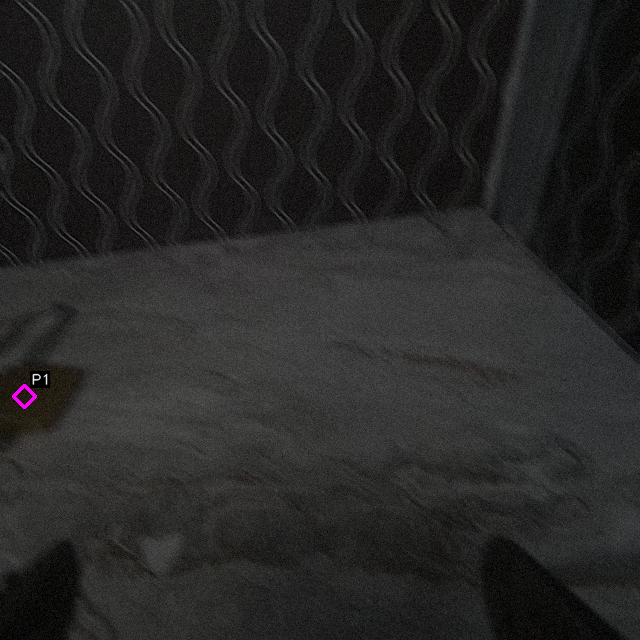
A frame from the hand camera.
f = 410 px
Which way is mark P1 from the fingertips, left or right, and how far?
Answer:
Looks like 6.7 in left.
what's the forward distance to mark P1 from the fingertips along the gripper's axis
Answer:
Still 6.6 in.
